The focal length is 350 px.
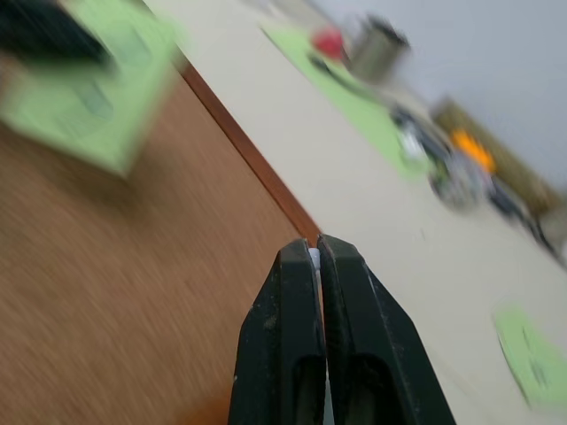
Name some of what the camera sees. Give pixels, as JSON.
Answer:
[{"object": "pushpin", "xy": [312, 255]}]

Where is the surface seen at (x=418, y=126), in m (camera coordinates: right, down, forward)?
(0.200, -0.124, 0.497)

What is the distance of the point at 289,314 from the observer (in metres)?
0.065

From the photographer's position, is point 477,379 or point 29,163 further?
point 477,379

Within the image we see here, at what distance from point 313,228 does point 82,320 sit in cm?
16.4

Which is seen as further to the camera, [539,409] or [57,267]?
[539,409]

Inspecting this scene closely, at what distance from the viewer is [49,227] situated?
182 mm

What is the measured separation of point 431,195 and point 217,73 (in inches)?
10.96

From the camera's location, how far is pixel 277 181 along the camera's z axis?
285mm

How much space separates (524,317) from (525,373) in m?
0.070

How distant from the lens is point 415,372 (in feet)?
0.189

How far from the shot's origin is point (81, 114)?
6.38 inches

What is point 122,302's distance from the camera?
176 mm

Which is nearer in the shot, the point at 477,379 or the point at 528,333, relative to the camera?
the point at 477,379

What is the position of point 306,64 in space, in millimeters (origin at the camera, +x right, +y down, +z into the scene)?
(37, -207, 485)

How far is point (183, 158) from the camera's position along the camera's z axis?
0.256m

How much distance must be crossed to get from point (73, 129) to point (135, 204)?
0.063 metres

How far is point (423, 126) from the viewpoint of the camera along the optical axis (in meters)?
0.548
